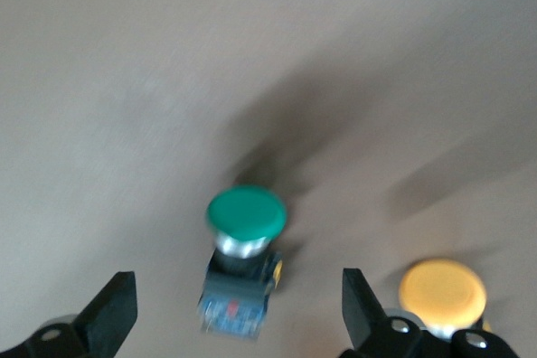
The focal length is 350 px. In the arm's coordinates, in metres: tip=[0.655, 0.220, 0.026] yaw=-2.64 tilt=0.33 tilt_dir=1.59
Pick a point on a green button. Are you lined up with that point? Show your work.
Green button: pixel (249, 213)
Where the gripper would land: (244, 266)
Offset right in the picture ≈ 0.001 m
Offset up in the picture ≈ 0.025 m
Picture right, in the arm's axes = (cos(yaw), sin(yaw)) = (cos(-2.64), sin(-2.64)) = (-0.877, -0.481)
Picture up, in the arm's axes = (-sin(yaw), cos(yaw)) = (0.481, -0.877)
Move = offset right * picture right + offset up * picture up = 0.001 * (-0.877, -0.481) + 0.025 * (0.481, -0.877) = (0.011, -0.022) m
Target = tip + move = (0.655, 0.220) + (0.011, -0.022) = (0.666, 0.198) m
Distance to move = sqrt(0.011^2 + (-0.022)^2) = 0.025 m
Lined up (within 0.02 m)? 0.025 >= 0.02, so no
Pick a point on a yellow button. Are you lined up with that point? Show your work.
Yellow button: pixel (439, 290)
Where the gripper would land: (244, 266)
Offset right in the picture ≈ 0.095 m
Offset up in the picture ≈ -0.012 m
Picture right, in the arm's axes = (cos(yaw), sin(yaw)) = (cos(-2.64), sin(-2.64)) = (-0.877, -0.481)
Picture up, in the arm's axes = (-sin(yaw), cos(yaw)) = (0.481, -0.877)
Move = offset right * picture right + offset up * picture up = 0.095 * (-0.877, -0.481) + (-0.012) * (0.481, -0.877) = (-0.089, -0.035) m
Target = tip + move = (0.655, 0.220) + (-0.089, -0.035) = (0.566, 0.185) m
Distance to move = sqrt((-0.089)^2 + (-0.035)^2) = 0.096 m
Lined up (within 0.02 m)? 0.096 >= 0.02, so no
